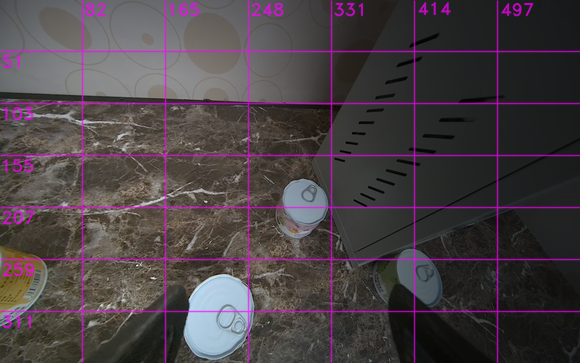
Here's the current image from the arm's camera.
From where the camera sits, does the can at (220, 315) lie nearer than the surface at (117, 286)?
Yes
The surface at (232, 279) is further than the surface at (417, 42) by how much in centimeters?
Around 4.3 cm
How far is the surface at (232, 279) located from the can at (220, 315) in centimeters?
Around 3.6 cm
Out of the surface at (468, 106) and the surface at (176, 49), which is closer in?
The surface at (468, 106)
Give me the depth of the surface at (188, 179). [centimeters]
Around 35.4 cm
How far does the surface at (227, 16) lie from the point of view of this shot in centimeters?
Around 36.6 cm
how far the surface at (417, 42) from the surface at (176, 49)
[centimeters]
Around 40.4 cm
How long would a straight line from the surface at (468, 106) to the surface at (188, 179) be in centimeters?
Around 37.6 cm
